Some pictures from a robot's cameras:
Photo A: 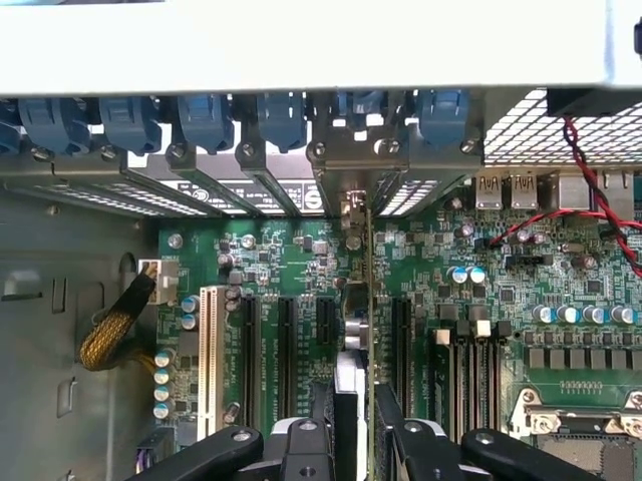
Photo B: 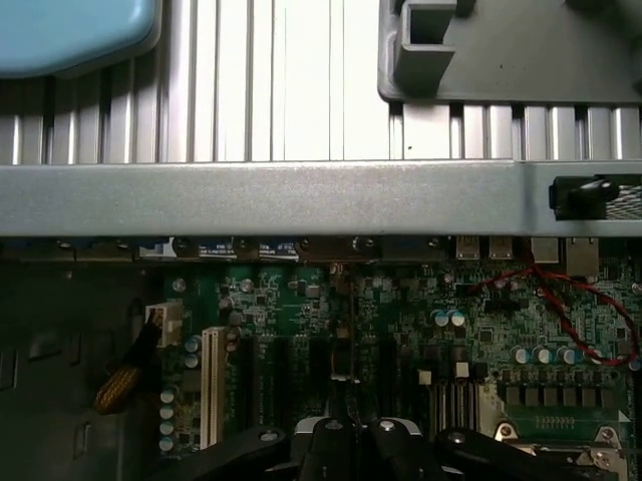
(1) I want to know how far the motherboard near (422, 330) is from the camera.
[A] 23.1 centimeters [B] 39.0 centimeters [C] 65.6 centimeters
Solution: A
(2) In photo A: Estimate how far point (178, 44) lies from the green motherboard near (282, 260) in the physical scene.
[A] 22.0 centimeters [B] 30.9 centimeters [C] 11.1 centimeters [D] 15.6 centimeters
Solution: D
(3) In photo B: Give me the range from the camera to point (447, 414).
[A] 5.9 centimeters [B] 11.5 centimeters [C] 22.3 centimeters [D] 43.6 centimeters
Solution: C
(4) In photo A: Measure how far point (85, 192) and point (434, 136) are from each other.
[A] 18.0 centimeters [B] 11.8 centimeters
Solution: B
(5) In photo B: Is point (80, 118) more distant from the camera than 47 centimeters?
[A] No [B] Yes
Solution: A
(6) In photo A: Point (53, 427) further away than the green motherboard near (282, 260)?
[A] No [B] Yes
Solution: A
